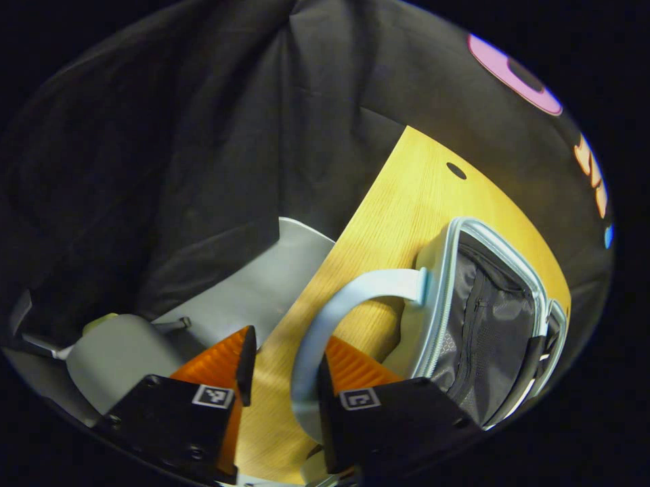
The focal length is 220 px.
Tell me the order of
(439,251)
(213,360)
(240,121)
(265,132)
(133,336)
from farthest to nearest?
(265,132) > (240,121) > (133,336) > (439,251) > (213,360)

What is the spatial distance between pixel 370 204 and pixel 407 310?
141mm

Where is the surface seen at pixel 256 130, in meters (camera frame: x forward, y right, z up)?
(0.462, -0.161, 0.331)

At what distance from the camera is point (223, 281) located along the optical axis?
2.400ft

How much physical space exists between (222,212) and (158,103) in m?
0.399

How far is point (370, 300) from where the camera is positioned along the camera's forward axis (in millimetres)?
170

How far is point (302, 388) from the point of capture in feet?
0.315

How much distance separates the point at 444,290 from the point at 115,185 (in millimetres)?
484

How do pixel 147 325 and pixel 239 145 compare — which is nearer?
pixel 147 325

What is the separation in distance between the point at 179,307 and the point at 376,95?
97.1cm

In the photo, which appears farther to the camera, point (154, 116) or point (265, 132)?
point (265, 132)

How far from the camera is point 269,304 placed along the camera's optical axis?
74.7 centimetres

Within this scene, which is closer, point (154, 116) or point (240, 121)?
point (154, 116)

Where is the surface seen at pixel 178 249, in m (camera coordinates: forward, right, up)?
(0.510, -0.410, -0.017)

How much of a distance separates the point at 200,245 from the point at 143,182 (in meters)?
0.309

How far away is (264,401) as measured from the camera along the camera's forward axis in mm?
108

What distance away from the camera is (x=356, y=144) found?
55.5 centimetres

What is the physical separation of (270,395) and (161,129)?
47.2 centimetres

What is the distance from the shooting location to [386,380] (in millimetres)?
81

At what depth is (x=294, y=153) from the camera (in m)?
0.639

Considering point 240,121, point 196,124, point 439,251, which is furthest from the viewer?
point 240,121

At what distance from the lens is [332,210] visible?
0.822 m

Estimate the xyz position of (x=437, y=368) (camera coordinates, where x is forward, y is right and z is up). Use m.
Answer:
(0.131, 0.097, -0.111)
